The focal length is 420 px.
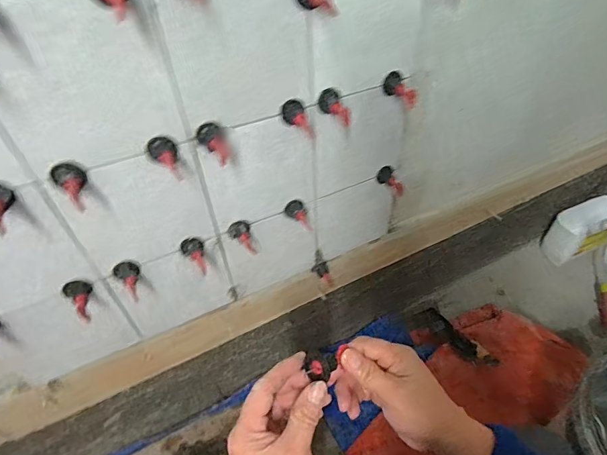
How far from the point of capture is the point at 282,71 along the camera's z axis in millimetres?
481

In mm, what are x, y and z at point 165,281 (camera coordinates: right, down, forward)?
(-188, 78, 592)

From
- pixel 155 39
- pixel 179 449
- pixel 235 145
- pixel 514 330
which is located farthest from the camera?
pixel 514 330

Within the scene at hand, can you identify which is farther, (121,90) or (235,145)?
(235,145)

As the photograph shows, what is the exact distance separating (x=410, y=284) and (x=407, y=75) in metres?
0.68

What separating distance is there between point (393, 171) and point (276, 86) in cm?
26.2

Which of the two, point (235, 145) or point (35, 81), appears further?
point (235, 145)

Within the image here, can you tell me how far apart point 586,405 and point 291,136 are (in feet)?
2.05

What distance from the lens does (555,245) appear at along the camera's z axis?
3.930 ft

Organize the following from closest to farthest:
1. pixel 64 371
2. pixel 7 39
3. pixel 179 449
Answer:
pixel 7 39, pixel 64 371, pixel 179 449

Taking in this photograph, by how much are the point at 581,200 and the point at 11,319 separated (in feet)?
4.33

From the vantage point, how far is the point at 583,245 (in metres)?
1.17

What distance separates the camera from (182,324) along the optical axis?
0.67 m

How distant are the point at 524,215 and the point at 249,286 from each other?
88.5 cm

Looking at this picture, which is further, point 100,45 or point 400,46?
point 400,46

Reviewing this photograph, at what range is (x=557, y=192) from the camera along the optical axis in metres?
1.13

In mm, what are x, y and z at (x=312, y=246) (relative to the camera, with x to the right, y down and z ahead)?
(18, 35, 700)

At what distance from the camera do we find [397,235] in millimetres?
792

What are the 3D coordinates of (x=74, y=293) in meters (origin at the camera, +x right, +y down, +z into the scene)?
(-0.274, 0.083, 0.526)

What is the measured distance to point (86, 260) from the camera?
514mm

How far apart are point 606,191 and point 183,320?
3.896ft

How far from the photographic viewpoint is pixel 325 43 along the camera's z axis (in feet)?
1.60

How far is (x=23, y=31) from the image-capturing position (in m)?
0.36
